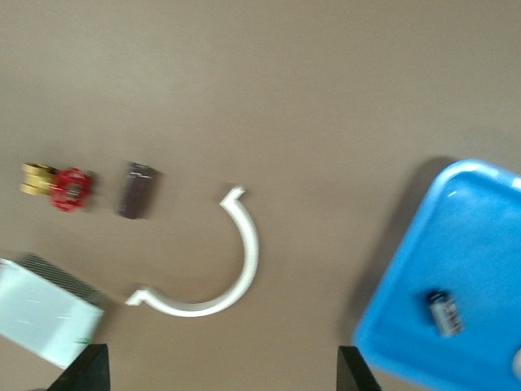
Question: How far away along the pointing direction is the white curved clip at column 248, row 266 from the gripper fingertips?
(A) 14 centimeters
(B) 29 centimeters
Answer: B

Question: Does the end effector need a leftward or rightward shift to align with the small dark electrolytic capacitor at column 444, row 312?
(A) right
(B) left
Answer: A

Question: What about the red-and-brass valve at column 58, row 186, within 21 centimeters of the jaw tips?
(A) No
(B) Yes
Answer: A

Question: To aim at the dark brown block at column 136, row 189, where should the TCP go, across and up or down?
(A) right 12 centimeters, up 7 centimeters
(B) left 12 centimeters, down 7 centimeters
(C) right 12 centimeters, down 7 centimeters
(D) left 12 centimeters, up 7 centimeters
Answer: D

Question: Work out how far the gripper fingertips are from the pale box at column 39, row 311.
(A) 23 centimeters
(B) 69 centimeters
(C) 39 centimeters
(D) 13 centimeters
Answer: C

